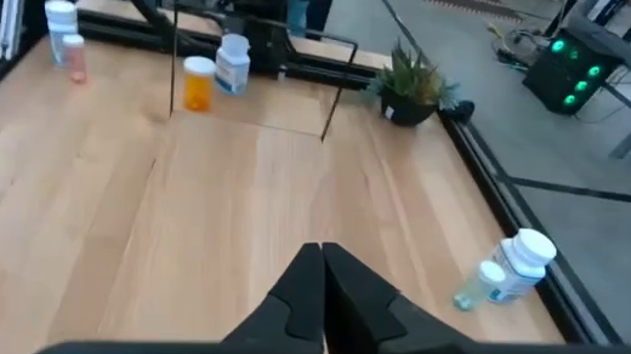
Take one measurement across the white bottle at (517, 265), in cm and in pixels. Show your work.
Real span ≈ 9.2 cm
Endpoints: (498, 302), (536, 232)
Span in pixels = √((536 − 498)² + (302 − 232)²) = 80 px
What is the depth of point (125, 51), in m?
0.67
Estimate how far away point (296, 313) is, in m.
0.07
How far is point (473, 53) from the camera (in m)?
3.62
